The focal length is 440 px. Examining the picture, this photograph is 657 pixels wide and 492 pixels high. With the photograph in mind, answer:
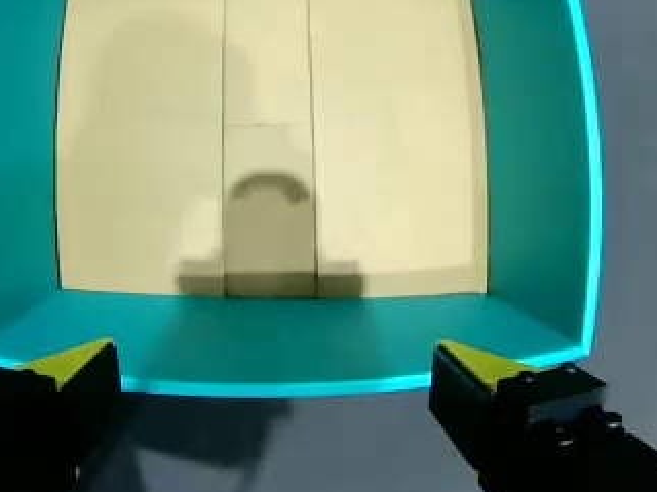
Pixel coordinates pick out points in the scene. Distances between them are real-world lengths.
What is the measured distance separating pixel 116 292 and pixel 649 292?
527mm

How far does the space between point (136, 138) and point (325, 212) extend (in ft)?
0.513

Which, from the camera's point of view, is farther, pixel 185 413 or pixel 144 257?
pixel 185 413

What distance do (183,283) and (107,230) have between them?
7.4 centimetres

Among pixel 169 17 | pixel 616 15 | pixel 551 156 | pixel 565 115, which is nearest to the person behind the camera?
pixel 565 115

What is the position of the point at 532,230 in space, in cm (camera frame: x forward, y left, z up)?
(27.7, -14.1, 0.7)

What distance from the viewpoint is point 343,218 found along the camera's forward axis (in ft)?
1.076

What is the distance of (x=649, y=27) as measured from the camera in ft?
1.131

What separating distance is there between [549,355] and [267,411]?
231 mm

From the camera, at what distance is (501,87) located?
0.298 meters

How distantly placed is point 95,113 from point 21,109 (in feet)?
0.214

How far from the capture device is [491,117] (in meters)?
0.319

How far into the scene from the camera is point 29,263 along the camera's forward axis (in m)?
0.263

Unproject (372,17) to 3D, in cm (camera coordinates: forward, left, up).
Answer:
(30.9, -3.8, 17.9)

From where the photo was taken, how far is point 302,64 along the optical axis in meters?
0.309

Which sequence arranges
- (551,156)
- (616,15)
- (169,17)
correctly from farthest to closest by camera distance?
(616,15), (169,17), (551,156)

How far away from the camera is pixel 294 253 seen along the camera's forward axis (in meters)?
0.327

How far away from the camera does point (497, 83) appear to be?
301mm

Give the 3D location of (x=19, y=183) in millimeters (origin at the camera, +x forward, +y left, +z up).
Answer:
(248, 216, 38)

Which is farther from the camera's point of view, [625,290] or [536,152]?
[625,290]

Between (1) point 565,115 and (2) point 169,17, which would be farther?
(2) point 169,17

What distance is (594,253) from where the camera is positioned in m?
0.214

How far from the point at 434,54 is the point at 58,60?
0.313m
